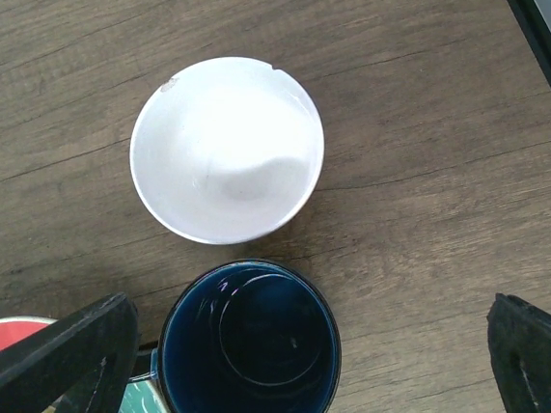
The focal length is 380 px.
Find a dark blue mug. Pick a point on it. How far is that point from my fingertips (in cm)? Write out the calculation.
Where the fingertips would meet: at (313, 317), depth ≈ 9.5 cm
Dark blue mug: at (249, 343), depth ≈ 25.7 cm
Forward = object depth - fingertip depth = 25.7 - 9.5 = 16.2 cm
Right of the fingertips ≈ -4.1 cm
Down from the fingertips ≈ 7.6 cm
Straight-line distance = √(forward² + right² + down²) = √(16.2² + (-4.1)² + 7.6²) = 18.4 cm
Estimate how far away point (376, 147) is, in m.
0.286
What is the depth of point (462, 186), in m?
0.276
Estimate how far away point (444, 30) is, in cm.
30.4
